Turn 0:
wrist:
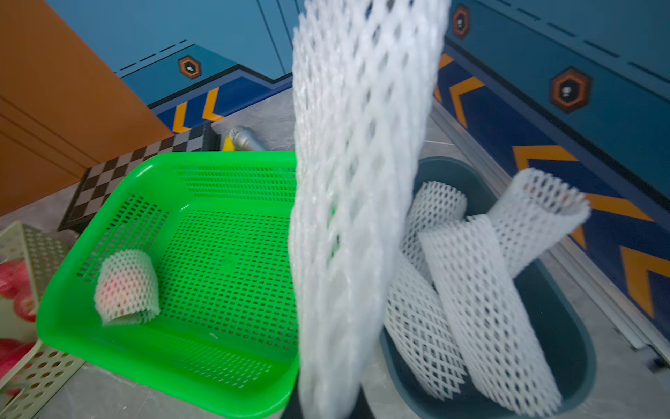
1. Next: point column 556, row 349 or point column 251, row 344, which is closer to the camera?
point column 556, row 349
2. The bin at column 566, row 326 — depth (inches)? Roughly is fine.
8
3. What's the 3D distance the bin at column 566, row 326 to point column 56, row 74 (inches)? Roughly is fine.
33
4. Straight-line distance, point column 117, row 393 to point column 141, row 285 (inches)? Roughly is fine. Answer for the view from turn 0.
5
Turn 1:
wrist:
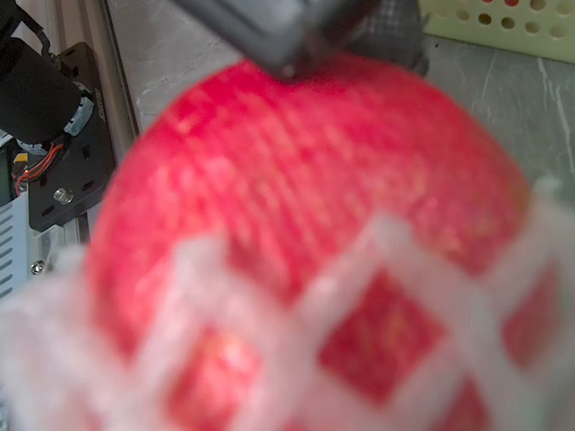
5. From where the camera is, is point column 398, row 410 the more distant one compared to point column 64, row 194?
No.
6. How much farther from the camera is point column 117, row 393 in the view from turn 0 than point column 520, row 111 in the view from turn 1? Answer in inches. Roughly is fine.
5
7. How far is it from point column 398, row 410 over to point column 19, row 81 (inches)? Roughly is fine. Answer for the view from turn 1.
14
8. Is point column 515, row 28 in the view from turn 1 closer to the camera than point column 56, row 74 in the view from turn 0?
Yes.
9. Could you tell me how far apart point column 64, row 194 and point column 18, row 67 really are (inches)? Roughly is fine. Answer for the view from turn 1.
4
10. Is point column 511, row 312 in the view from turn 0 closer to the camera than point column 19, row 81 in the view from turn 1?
Yes.
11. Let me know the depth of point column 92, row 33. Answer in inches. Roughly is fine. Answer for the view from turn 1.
17
